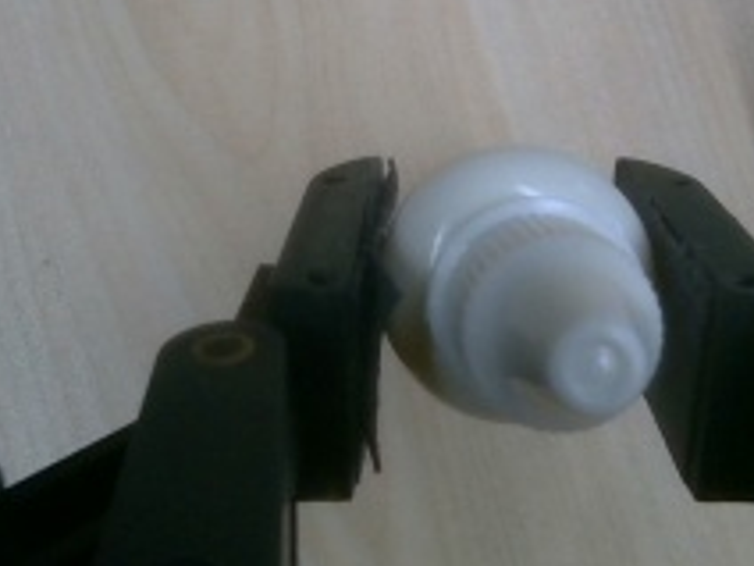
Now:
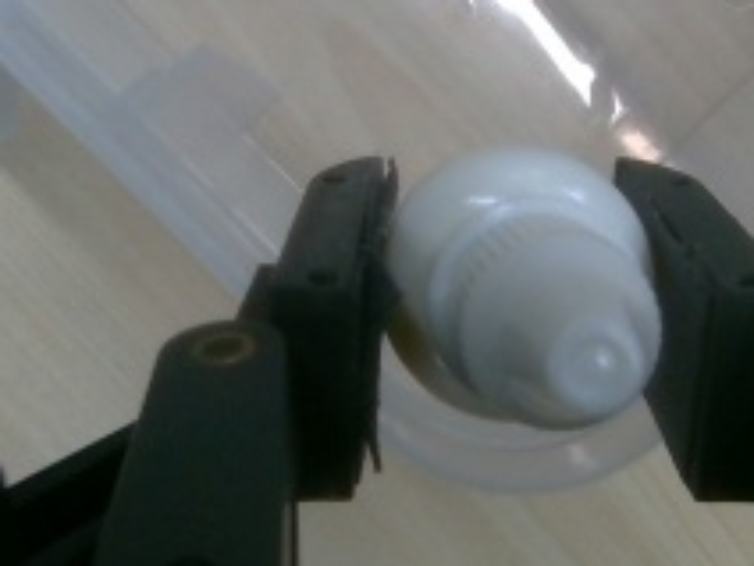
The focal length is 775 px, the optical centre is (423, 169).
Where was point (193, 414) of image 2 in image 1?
on the gripper
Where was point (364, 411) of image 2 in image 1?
on the gripper
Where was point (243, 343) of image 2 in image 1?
on the gripper
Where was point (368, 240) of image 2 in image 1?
on the gripper
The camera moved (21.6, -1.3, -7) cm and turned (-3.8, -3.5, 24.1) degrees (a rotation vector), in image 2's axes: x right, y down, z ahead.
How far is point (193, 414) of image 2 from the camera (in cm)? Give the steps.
Same point in image 1: it moves with the camera, so can't triangulate
Depth by eye ≈ 6.1 cm
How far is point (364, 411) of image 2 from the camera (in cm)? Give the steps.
Same point in image 1: it moves with the camera, so can't triangulate
Depth by eye ≈ 7.7 cm
